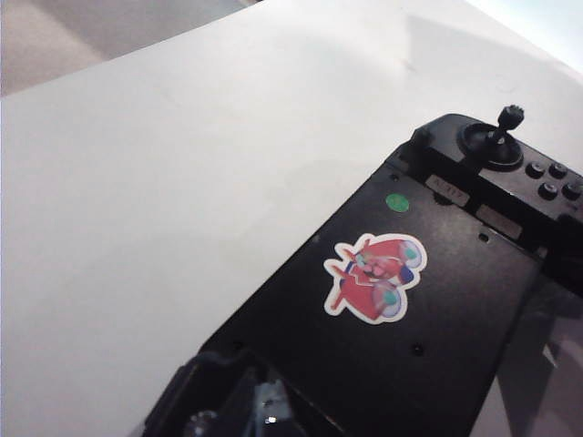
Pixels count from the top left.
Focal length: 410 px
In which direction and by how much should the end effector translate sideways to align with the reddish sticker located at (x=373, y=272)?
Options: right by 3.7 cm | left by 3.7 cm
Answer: right by 3.7 cm
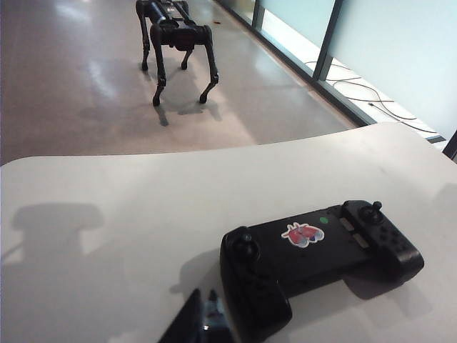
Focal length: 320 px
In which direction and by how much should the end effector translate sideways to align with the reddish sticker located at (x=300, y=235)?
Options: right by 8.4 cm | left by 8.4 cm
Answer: right by 8.4 cm
